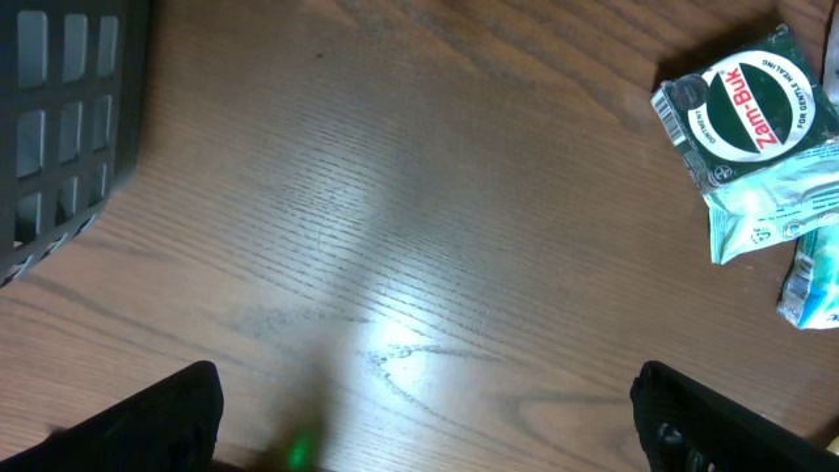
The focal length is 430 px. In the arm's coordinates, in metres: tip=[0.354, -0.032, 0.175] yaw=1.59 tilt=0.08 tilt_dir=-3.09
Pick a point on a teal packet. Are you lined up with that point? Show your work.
Teal packet: at (808, 306)
Spot straight below the gripper: (422, 184)
Gap right in the image: about 0.243 m
Gap up in the image: about -0.069 m
Image right, in the arm's axes = (cos(yaw), sin(yaw)) = (cos(1.59), sin(1.59)) = (-0.019, 1.000)
Image up, in the arm's axes = (-sin(yaw), cos(yaw)) = (-1.000, -0.019)
Move = gap right * image right + gap up * image up = 0.243 * (-0.019, 1.000) + (-0.069) * (-1.000, -0.019) = (0.064, 0.244) m
Goal = tip + move = (0.354, -0.032) + (0.064, 0.244) = (0.418, 0.212) m
Length of the move = sqrt(0.064^2 + 0.244^2) = 0.252 m
Lined up (within 0.02 m)? 0.252 >= 0.02, so no
